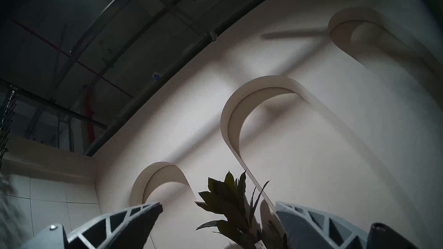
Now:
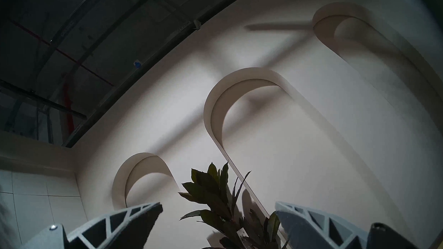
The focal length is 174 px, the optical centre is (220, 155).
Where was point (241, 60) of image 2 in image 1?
[258, 68]
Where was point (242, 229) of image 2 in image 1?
[260, 241]
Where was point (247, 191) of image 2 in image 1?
[265, 202]
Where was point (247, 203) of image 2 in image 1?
[266, 214]
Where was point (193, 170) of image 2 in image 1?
[210, 179]
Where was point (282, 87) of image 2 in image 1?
[300, 94]
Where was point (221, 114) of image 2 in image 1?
[238, 123]
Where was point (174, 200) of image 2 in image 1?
[191, 210]
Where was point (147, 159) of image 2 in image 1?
[164, 168]
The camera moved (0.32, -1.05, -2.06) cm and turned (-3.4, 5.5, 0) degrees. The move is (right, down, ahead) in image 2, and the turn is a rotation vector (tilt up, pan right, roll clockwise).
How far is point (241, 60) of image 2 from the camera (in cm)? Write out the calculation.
Match in image 1: (258, 68)
Lens distortion: small
Without the rotation = (258, 68) rotated by (3.4, -5.5, 0) degrees = (242, 56)
Disparity in y = 56 - 60 = -4 px, too small to triangulate
Estimated depth ~ 156.9 cm
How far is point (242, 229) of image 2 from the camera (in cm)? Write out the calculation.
Match in image 1: (260, 241)
Lens distortion: small
Without the rotation = (260, 241) rotated by (3.4, -5.5, 0) degrees = (242, 227)
Disparity in y = 227 - 229 = -2 px, too small to triangulate
Estimated depth ~ 114.7 cm
